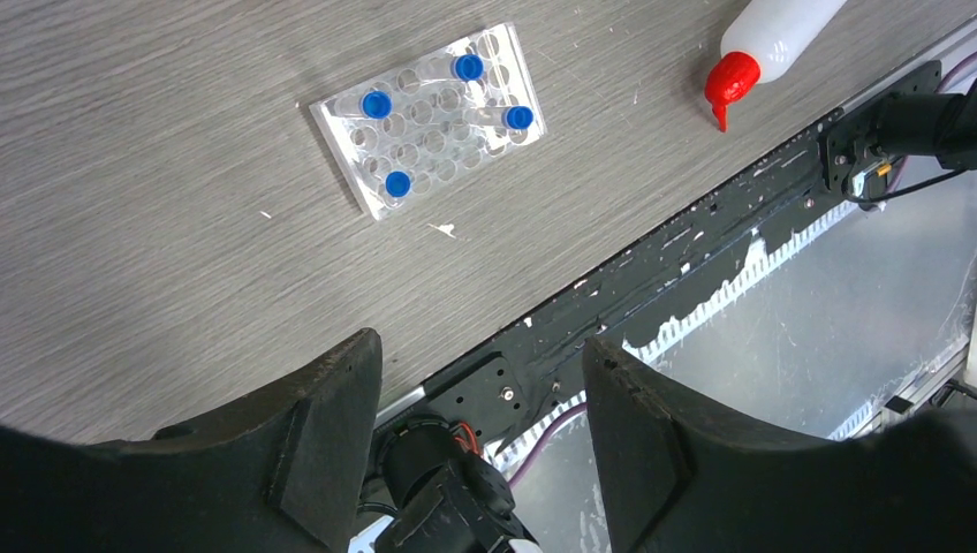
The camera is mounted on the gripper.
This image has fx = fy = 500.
To crop away whatever lies beyond the blue-capped vial near (371, 106), on the side opposite the squeeze bottle near (778, 25), which edge of the image would you trim, left or right? Left
Moving straight at a fixed speed, which of the blue-capped vial near (371, 106) or the squeeze bottle near (778, 25) would take the camera fewer seconds to touch? The blue-capped vial
Which way would a fan aimed from the blue-capped vial near (371, 106) at the squeeze bottle near (778, 25) push the air, right or left as seen by the camera? Right
If the camera may only move in a straight line, which of the squeeze bottle near (778, 25) or the blue-capped vial near (371, 106) is the longer trip to bump? The squeeze bottle
